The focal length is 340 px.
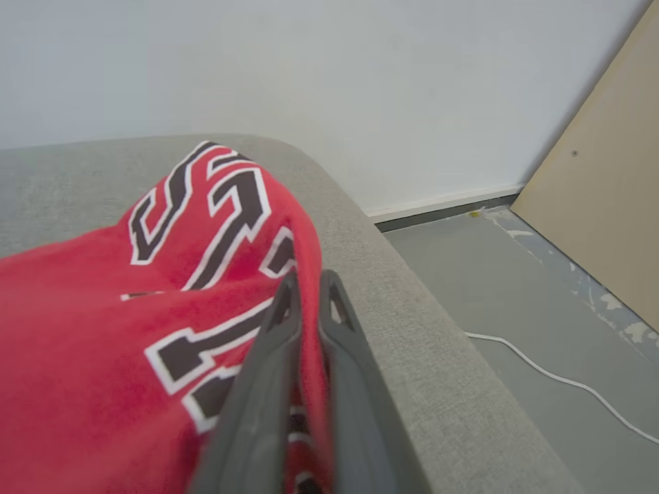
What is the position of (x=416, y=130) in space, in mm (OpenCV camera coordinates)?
(144, -192, 573)

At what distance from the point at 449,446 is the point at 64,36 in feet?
1.467

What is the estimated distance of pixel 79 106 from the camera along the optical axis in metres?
0.347

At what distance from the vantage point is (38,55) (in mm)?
309

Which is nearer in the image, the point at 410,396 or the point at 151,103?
the point at 410,396

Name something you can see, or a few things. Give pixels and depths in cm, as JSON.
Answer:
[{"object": "bare white wall", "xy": [227, 62], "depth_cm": 38.8}]

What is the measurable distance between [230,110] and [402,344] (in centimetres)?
36.1

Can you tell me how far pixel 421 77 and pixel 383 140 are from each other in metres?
0.100

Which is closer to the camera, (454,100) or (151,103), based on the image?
(151,103)

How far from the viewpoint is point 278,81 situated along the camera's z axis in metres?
0.425

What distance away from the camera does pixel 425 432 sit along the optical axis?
0.497ft

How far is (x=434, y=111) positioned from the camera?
1.845 ft

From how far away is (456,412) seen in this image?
0.164m

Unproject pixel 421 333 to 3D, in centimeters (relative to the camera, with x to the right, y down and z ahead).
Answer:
(5.6, 5.2, 19.9)

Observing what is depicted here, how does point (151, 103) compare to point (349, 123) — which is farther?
point (349, 123)

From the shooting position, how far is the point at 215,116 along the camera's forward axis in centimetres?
41.6

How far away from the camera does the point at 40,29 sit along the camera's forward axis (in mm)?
299

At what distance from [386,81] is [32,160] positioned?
0.418 meters
